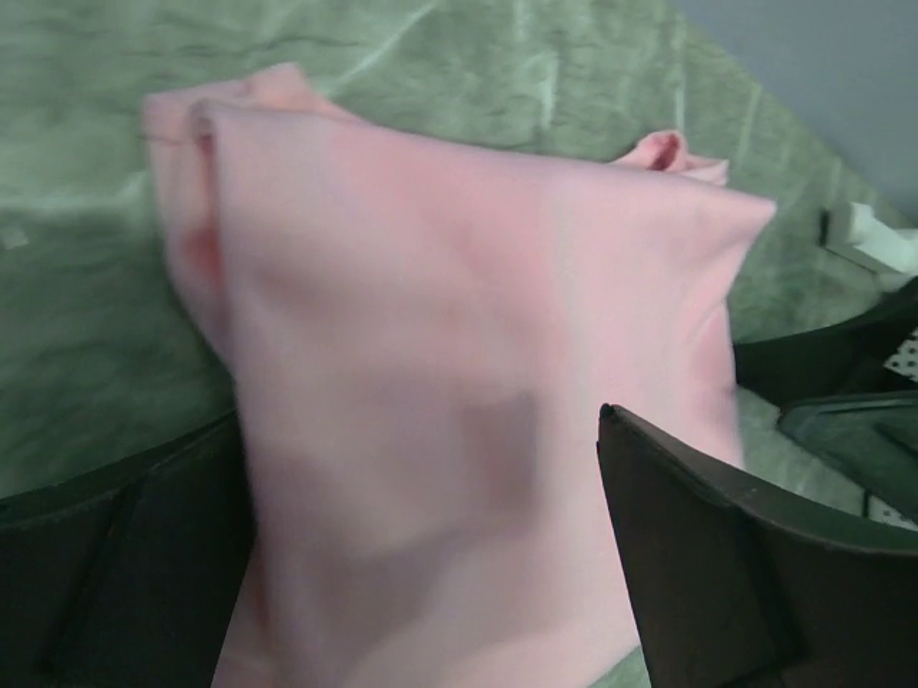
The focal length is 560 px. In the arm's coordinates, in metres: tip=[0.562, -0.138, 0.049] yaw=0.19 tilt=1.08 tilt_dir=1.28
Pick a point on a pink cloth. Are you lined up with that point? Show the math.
Pink cloth: pixel (425, 308)
Spot straight below the gripper: (424, 412)
Error right in the image: about -0.001 m
Error up in the image: about 0.028 m
Image right, in the arm's axes = (cos(yaw), sin(yaw)) = (cos(0.19), sin(0.19)) = (0.982, 0.189)
Image up, in the arm's axes = (-sin(yaw), cos(yaw)) = (-0.189, 0.982)
Move = error right * image right + error up * image up = -0.001 * (0.982, 0.189) + 0.028 * (-0.189, 0.982) = (-0.006, 0.027) m
New position = tip + move = (0.562, -0.138) + (-0.006, 0.027) = (0.556, -0.111) m
Distance to move = sqrt((-0.006)^2 + 0.027^2) = 0.028 m
Lined up (within 0.02 m)? 0.028 >= 0.02, so no
